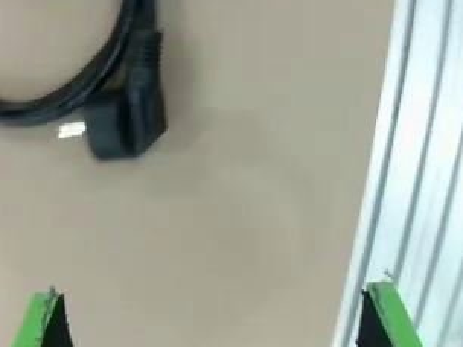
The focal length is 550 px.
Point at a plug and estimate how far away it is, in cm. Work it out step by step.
Pixel: (124, 117)
Edge pixels: (112, 87), (165, 130)
Size in pixels = √((165 − 112)² + (130 − 87)²) = 68 px
True size ≈ 3.4 cm
Distance = focal length × true size / size in pixels = 550 × 3.4 / 68 = 27.5 cm
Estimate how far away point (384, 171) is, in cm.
43.4
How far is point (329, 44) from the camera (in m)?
0.278
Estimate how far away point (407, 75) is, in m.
0.416
